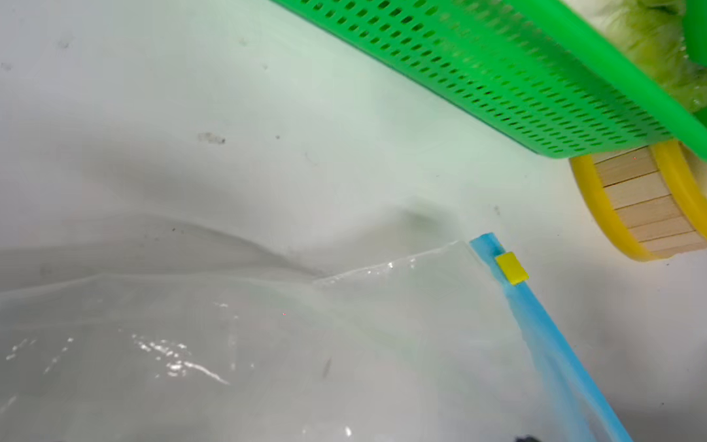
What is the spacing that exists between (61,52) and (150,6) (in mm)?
45

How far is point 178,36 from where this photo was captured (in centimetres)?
18.4

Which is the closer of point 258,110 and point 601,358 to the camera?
point 258,110

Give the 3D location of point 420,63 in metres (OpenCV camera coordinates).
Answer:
(0.035, -0.083, 0.252)

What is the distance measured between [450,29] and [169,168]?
0.485 feet

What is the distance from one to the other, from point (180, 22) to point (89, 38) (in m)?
0.042

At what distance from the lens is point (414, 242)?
0.247 m

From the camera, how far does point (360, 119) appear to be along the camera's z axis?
24.4 cm

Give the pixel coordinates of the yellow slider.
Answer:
(511, 267)

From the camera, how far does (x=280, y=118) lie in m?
0.209

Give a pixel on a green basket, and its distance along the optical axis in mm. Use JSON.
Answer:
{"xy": [410, 4], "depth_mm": 207}

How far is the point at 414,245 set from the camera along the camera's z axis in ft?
0.808

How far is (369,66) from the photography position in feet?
0.855

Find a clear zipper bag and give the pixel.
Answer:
[206, 371]

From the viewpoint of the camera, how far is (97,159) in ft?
0.495

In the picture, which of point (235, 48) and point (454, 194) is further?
point (454, 194)

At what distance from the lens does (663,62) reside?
0.884 ft

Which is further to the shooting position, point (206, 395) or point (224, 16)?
point (224, 16)

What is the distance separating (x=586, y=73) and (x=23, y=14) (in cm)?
25.8

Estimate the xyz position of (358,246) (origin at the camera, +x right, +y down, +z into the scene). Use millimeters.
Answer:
(0, 12, 221)
